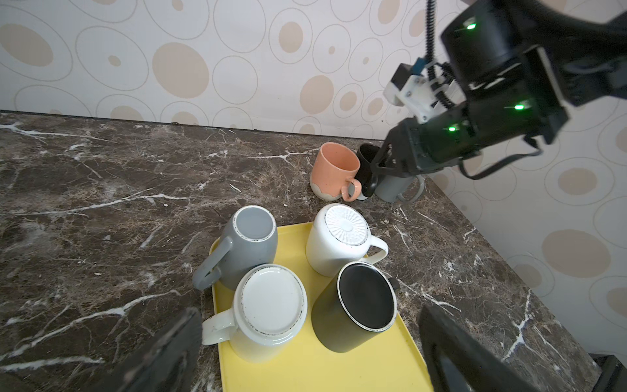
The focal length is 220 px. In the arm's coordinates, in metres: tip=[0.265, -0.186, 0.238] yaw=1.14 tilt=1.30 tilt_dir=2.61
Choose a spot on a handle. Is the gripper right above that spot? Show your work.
Handle: at (205, 276)
Spot straight below the gripper: below the image
Gap right in the image ≈ -0.070 m
Gap up in the image ≈ 0.100 m
Image right, in the arm's axes = (cos(yaw), sin(yaw)) = (cos(1.14), sin(1.14)) = (0.418, 0.909)
Image up, in the arm's axes = (-sin(yaw), cos(yaw)) = (-0.909, 0.418)
Move = gap right * image right + gap up * image up = -0.070 * (0.418, 0.909) + 0.100 * (-0.909, 0.418) = (-0.120, -0.022) m
Target = tip + move = (0.265, -0.186) + (-0.120, -0.022) = (0.145, -0.208) m
Length of the move = sqrt((-0.120)^2 + (-0.022)^2) = 0.122 m
Lined up (within 0.02 m)? 0.122 >= 0.02, so no
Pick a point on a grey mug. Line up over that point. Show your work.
Grey mug: at (249, 238)
Spot straight below the gripper: below the image
Gap right in the image ≈ -0.030 m
Gap up in the image ≈ 0.120 m
Image right, in the arm's axes = (cos(yaw), sin(yaw)) = (cos(1.14), sin(1.14)) = (0.418, 0.909)
Image up, in the arm's axes = (-sin(yaw), cos(yaw)) = (-0.909, 0.418)
Move = gap right * image right + gap up * image up = -0.030 * (0.418, 0.909) + 0.120 * (-0.909, 0.418) = (-0.122, 0.023) m
Target = tip + move = (0.265, -0.186) + (-0.122, 0.023) = (0.143, -0.163) m
Length of the move = sqrt((-0.122)^2 + 0.023^2) = 0.124 m
Lined up before the move (within 0.02 m)? 0.124 >= 0.02, so no
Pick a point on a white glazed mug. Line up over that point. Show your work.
White glazed mug: at (340, 240)
Spot straight below the gripper: below the image
Gap right in the image ≈ 0.095 m
Gap up in the image ≈ 0.155 m
Image right, in the arm's axes = (cos(yaw), sin(yaw)) = (cos(1.14), sin(1.14)) = (0.418, 0.909)
Image up, in the arm's axes = (-sin(yaw), cos(yaw)) = (-0.909, 0.418)
Move = gap right * image right + gap up * image up = 0.095 * (0.418, 0.909) + 0.155 * (-0.909, 0.418) = (-0.101, 0.151) m
Target = tip + move = (0.265, -0.186) + (-0.101, 0.151) = (0.164, -0.035) m
Length of the move = sqrt((-0.101)^2 + 0.151^2) = 0.182 m
Lined up before the move (within 0.02 m)? 0.182 >= 0.02, so no
